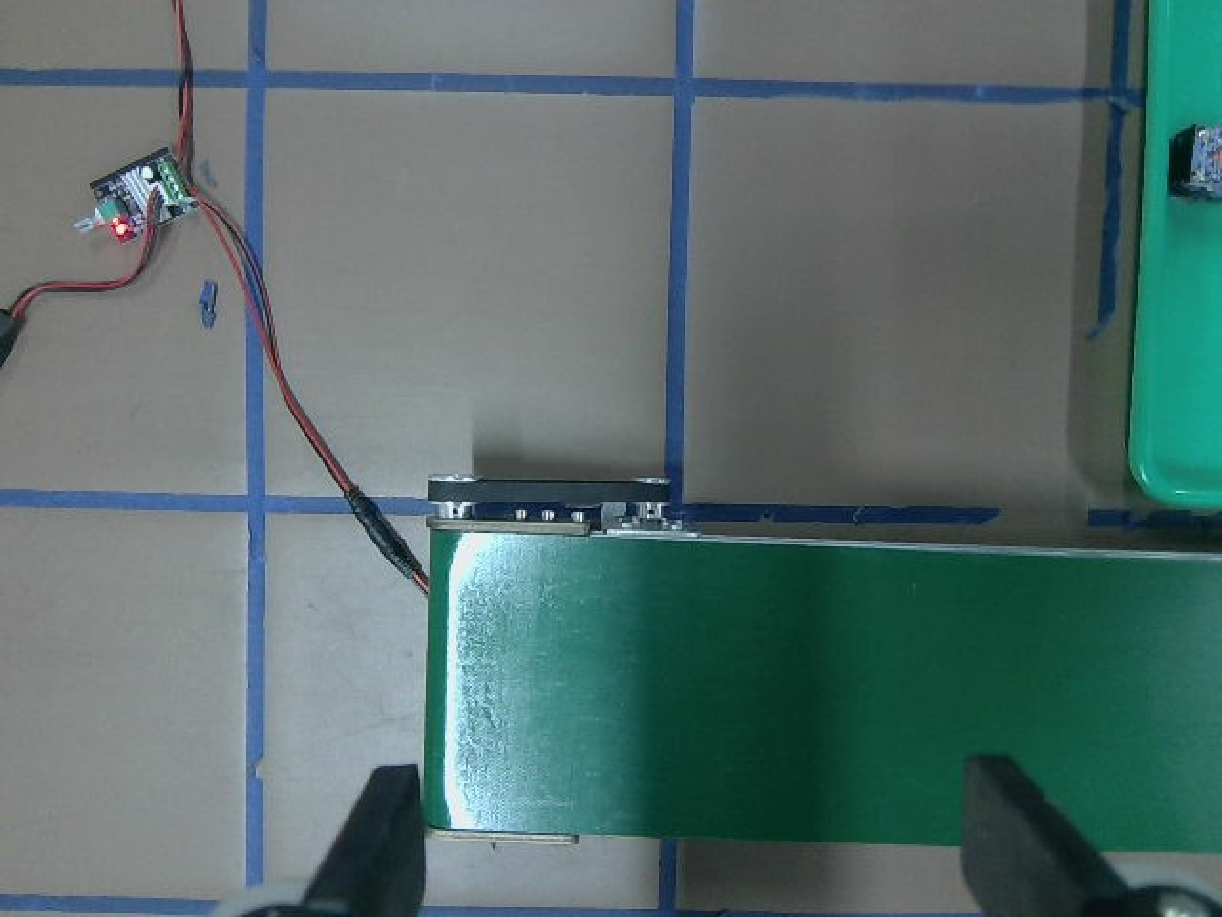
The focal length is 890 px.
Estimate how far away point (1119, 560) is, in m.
0.43
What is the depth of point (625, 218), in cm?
50.0
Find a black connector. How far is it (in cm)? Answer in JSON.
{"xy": [375, 524], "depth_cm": 50.4}
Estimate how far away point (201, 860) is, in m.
0.52
